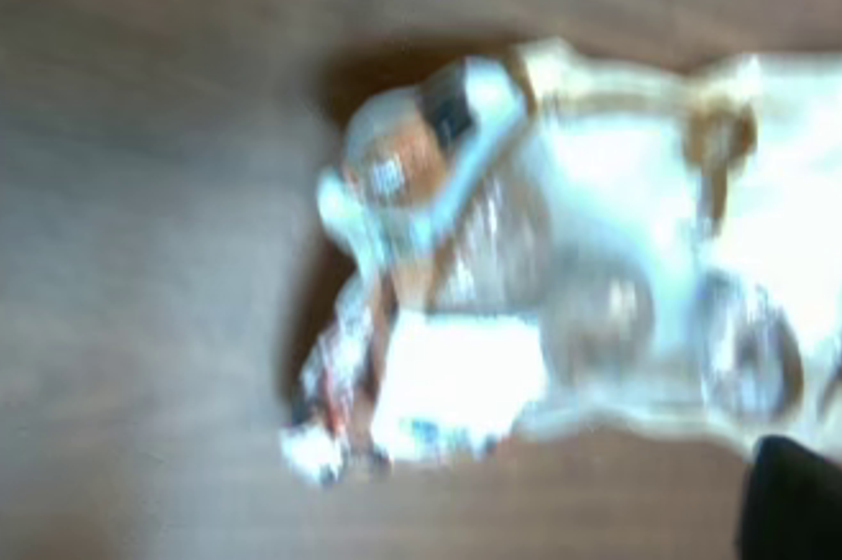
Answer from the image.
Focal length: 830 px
Give me the depth of the packet. Answer in cm.
It's roughly 24.0 cm from the lens.
If you want to line up with the packet, is it a left or a right move?
Right, as far as I can tell.
